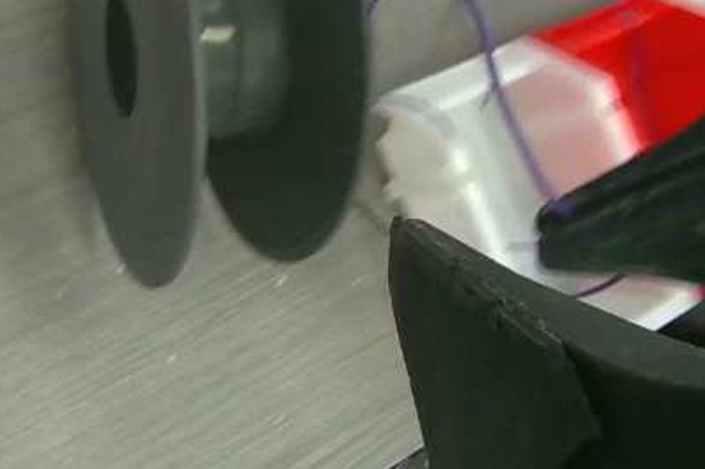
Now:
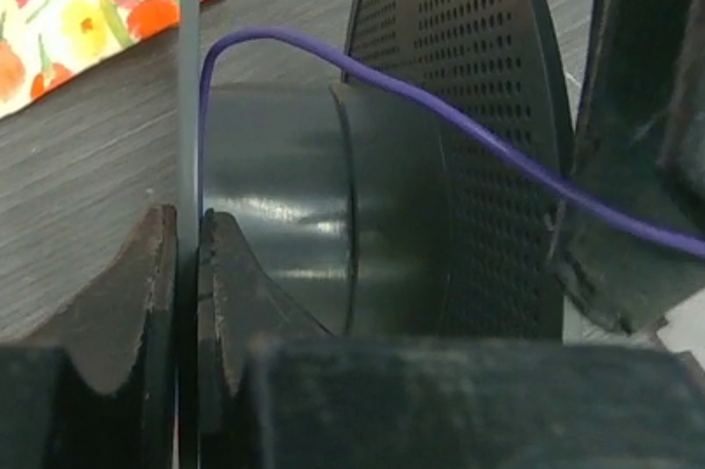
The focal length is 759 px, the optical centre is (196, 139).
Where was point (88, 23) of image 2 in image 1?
out of view
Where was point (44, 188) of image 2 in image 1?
out of view
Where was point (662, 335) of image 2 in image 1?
[387, 188]
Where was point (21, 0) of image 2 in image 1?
out of view
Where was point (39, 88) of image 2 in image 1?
out of view
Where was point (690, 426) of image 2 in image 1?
on the gripper
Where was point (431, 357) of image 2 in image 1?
on the gripper
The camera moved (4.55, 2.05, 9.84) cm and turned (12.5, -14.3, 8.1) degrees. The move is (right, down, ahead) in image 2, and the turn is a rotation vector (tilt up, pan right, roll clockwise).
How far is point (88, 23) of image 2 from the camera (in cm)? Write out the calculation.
In image 1: out of view, so can't triangulate
Estimated depth ≈ 33.1 cm
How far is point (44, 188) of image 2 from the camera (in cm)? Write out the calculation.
In image 1: out of view, so can't triangulate
Estimated depth ≈ 32.6 cm
